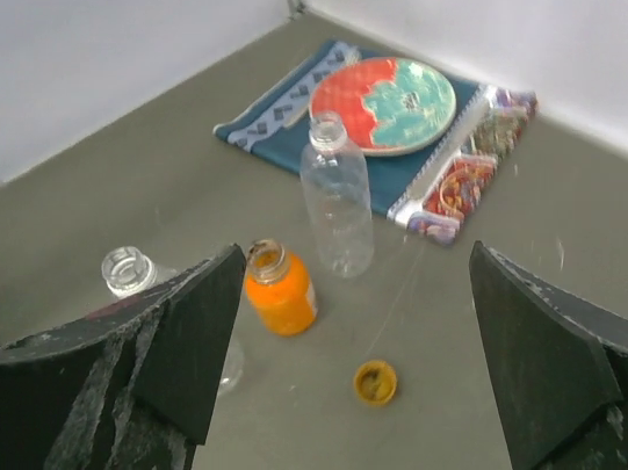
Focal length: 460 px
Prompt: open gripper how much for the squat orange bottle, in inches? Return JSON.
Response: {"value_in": 2.4}

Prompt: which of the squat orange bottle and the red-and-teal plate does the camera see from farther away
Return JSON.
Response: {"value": "red-and-teal plate"}

